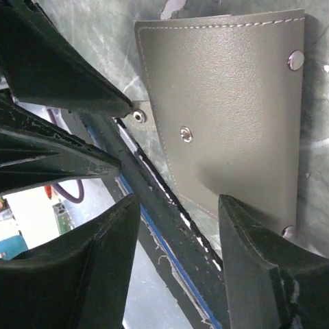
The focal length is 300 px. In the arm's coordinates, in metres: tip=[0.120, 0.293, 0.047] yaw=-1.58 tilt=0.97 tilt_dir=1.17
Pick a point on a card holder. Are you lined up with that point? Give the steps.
Card holder: at (230, 117)
Spot straight below the gripper: (204, 188)
Error right in the picture ≈ 0.019 m
Error up in the picture ≈ 0.047 m
Picture right, in the arm's axes = (cos(yaw), sin(yaw)) = (cos(-1.58), sin(-1.58)) = (-0.009, -1.000)
Picture up, in the arm's axes = (-sin(yaw), cos(yaw)) = (1.000, -0.009)
Move = error right × picture right + error up × picture up = 0.019 × (-0.009, -1.000) + 0.047 × (1.000, -0.009) = (0.047, -0.019) m
Goal = tip + move = (0.120, 0.293) + (0.047, -0.019) = (0.167, 0.274) m
Distance to move = √(0.047² + (-0.019)²) = 0.051 m
Lined up (within 0.02 m)? 0.051 ≥ 0.02, so no
